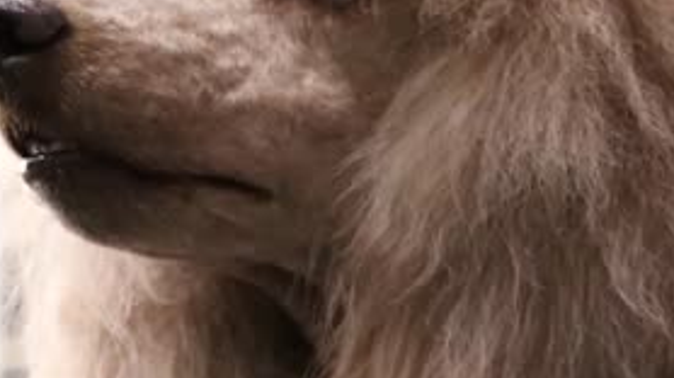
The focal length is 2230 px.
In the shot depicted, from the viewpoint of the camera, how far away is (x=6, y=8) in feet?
2.34

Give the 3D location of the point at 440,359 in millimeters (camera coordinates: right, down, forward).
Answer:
(34, 56, 729)

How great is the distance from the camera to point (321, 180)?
2.52 feet

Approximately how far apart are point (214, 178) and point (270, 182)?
0.02 meters

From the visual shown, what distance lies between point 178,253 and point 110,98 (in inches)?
2.7

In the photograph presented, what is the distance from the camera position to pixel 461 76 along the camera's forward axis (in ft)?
2.42

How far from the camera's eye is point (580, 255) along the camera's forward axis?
2.35ft

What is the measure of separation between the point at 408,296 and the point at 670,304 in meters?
0.09

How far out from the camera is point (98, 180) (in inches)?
29.1

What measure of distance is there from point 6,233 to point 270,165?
0.83ft

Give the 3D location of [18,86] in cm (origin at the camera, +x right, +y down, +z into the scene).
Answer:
(-10, -3, 72)

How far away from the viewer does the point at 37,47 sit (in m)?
0.72

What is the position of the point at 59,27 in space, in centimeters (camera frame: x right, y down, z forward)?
(-9, -5, 72)

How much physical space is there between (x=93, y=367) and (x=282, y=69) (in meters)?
0.15

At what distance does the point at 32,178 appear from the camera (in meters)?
0.75

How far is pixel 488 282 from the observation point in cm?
73

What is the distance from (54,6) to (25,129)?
0.14 feet

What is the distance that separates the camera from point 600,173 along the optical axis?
713 mm
